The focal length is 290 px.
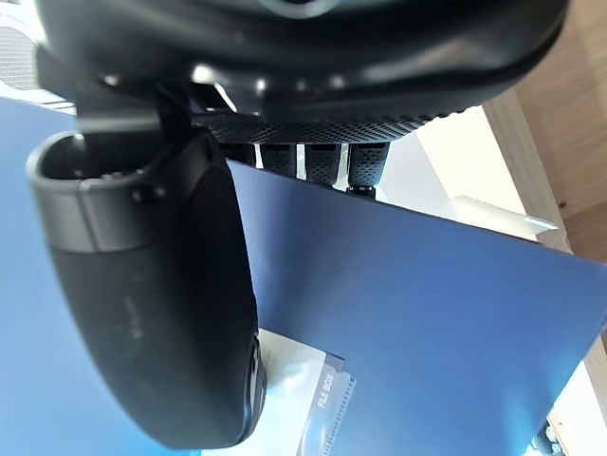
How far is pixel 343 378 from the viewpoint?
9.9cm

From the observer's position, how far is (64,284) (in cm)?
5.3

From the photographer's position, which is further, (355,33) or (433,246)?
(433,246)

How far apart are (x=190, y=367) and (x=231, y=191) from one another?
4.0cm

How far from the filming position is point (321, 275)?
0.093 m

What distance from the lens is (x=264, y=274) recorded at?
99 mm

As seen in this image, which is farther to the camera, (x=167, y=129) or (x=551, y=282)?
(x=551, y=282)

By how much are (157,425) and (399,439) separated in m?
0.093

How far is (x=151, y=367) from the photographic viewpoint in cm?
6.1

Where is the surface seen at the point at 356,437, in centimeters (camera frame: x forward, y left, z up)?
(11.8, -2.0, -8.6)

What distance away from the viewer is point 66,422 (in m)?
0.123

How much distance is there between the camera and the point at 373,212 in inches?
3.38

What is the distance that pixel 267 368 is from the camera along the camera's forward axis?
4.03 inches

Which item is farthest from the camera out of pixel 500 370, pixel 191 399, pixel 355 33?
pixel 500 370

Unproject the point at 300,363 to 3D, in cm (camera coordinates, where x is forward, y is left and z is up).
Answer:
(10.0, 0.3, -4.6)

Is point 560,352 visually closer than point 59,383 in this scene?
Yes

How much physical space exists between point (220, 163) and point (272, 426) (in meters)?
0.111

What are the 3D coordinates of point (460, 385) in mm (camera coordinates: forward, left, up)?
(95, -50, -51)

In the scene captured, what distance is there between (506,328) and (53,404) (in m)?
0.182

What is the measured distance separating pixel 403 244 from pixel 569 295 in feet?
0.166

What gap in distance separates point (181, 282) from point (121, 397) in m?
0.036

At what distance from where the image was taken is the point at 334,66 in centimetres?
4.8

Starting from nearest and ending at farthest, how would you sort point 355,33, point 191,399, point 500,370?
point 355,33 → point 191,399 → point 500,370
